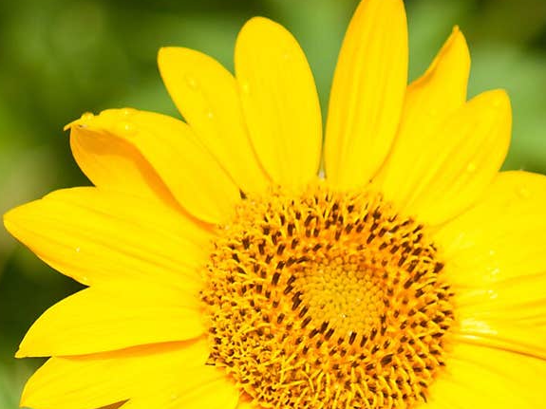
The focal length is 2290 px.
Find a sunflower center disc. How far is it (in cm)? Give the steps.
Position in the image: (328, 307)
Endpoints: (217, 236), (434, 376)
Size in pixels = sqrt((434 - 217)^2 + (376 - 236)^2) = 258 px
Physical size: about 6.1 cm
Depth = focal length * physical size / size in pixels = 2290 * 6.1 / 258 = 54.1 cm
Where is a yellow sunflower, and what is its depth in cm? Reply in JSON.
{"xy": [316, 307], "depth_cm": 55.2}
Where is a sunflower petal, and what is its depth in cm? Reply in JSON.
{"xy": [367, 87], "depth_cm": 54.6}
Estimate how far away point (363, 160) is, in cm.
54.9
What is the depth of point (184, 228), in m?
0.54
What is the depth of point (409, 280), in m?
0.55
